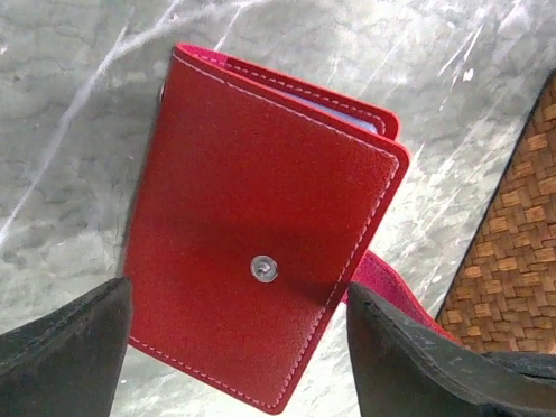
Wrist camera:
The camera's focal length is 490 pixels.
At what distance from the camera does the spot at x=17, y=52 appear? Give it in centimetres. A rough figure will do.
Approximately 13cm.
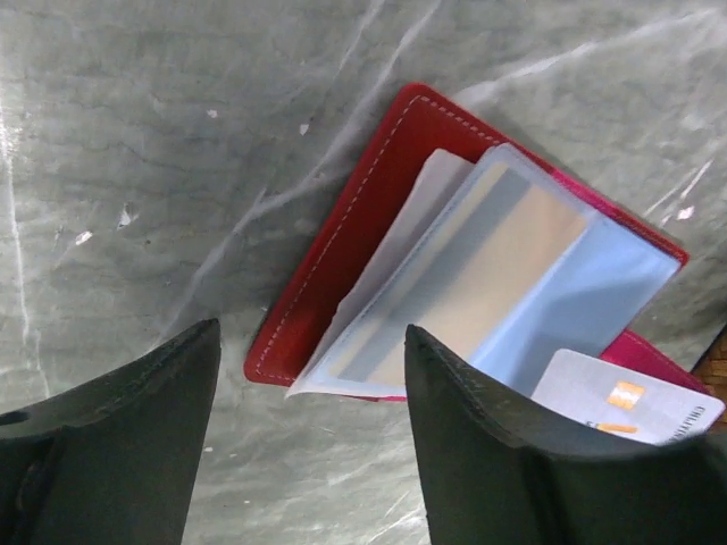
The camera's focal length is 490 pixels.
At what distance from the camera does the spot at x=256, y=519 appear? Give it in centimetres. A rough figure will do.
Approximately 22cm.
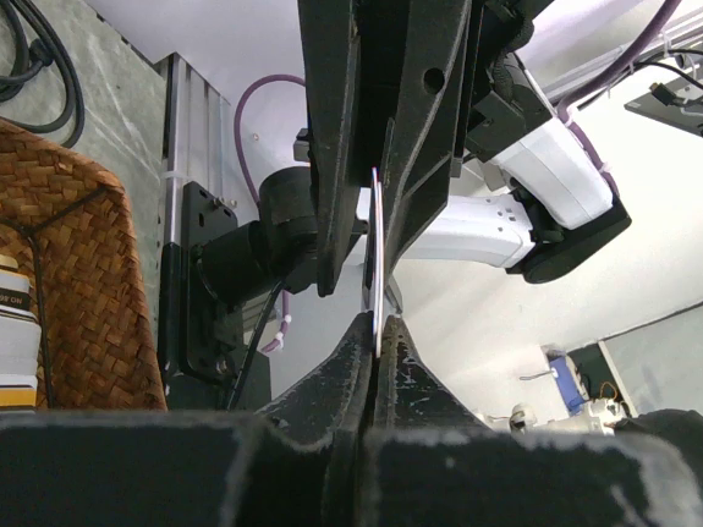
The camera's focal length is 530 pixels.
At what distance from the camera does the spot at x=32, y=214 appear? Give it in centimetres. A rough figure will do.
Approximately 33cm.
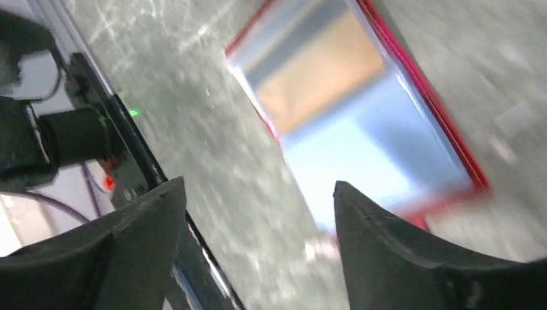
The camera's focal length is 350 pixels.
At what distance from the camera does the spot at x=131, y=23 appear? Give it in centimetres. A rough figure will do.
Approximately 34cm.
